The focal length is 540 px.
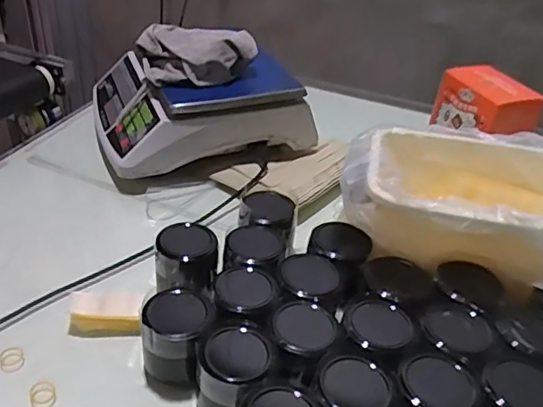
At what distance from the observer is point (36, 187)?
0.740 metres

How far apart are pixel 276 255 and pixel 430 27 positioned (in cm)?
114.7

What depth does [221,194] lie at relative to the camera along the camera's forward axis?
74.9 centimetres

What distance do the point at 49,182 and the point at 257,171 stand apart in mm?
299

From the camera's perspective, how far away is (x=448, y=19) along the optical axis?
1469 mm

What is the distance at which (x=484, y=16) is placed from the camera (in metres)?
1.434

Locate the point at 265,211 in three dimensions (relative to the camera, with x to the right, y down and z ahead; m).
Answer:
(-0.008, 0.009, 0.624)

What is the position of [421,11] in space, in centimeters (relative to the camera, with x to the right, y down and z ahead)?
(38.1, -49.6, 147.2)

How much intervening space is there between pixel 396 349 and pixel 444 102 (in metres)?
0.524

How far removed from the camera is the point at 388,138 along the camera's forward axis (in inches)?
26.63

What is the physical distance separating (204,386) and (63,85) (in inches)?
26.19

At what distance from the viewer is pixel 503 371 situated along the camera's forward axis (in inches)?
18.53

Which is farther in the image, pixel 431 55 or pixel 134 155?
pixel 431 55

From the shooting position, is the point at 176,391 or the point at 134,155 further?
the point at 134,155

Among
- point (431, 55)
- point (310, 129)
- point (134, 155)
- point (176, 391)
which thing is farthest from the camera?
point (431, 55)

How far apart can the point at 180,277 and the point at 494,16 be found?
47.78 inches

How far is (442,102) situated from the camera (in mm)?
890

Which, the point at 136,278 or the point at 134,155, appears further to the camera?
the point at 134,155

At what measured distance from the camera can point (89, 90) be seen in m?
0.950

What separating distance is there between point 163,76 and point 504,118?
483 mm

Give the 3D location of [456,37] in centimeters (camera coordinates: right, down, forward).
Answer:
(47.5, -42.8, 148.5)

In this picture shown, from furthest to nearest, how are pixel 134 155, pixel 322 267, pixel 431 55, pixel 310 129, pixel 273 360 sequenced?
pixel 431 55, pixel 310 129, pixel 134 155, pixel 322 267, pixel 273 360

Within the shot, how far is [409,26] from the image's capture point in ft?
4.951
